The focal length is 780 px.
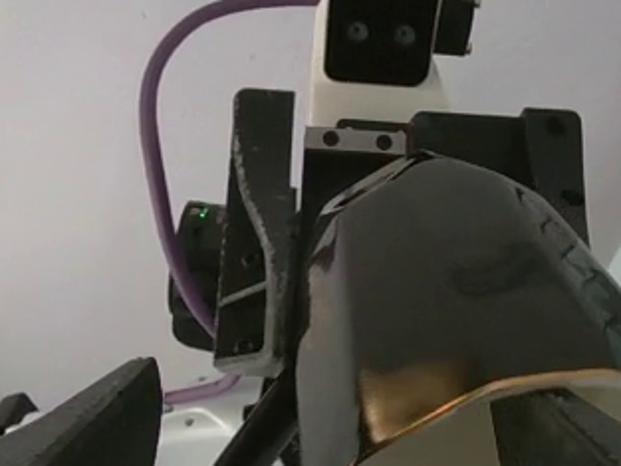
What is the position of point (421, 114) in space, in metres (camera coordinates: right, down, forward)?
(0.043, -0.045, 0.301)

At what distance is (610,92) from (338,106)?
464mm

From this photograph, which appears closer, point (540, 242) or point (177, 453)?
point (540, 242)

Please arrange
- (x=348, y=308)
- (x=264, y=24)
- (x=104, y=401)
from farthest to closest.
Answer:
(x=264, y=24), (x=348, y=308), (x=104, y=401)

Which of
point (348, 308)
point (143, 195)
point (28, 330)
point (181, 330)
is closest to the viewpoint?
point (348, 308)

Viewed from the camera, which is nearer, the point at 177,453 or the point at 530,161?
the point at 530,161

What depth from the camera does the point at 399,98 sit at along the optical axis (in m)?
0.320

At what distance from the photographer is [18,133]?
0.709 meters

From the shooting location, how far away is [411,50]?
314 mm

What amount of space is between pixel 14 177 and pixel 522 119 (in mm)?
558

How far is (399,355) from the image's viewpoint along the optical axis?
0.139m

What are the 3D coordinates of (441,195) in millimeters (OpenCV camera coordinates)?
(32, -9, 188)

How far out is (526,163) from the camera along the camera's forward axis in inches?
11.04

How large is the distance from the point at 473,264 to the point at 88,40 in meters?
0.591

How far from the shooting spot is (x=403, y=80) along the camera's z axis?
32.2cm

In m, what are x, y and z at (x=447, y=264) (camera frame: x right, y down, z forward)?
(0.028, 0.007, 0.160)

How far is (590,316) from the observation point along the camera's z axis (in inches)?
5.70

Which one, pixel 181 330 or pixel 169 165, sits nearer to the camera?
pixel 181 330

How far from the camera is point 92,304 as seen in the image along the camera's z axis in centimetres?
77.4

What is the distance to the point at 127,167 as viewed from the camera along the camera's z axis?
72.1cm

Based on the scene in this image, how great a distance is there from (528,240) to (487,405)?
4.6 cm

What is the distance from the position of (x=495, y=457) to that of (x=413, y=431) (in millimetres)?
26
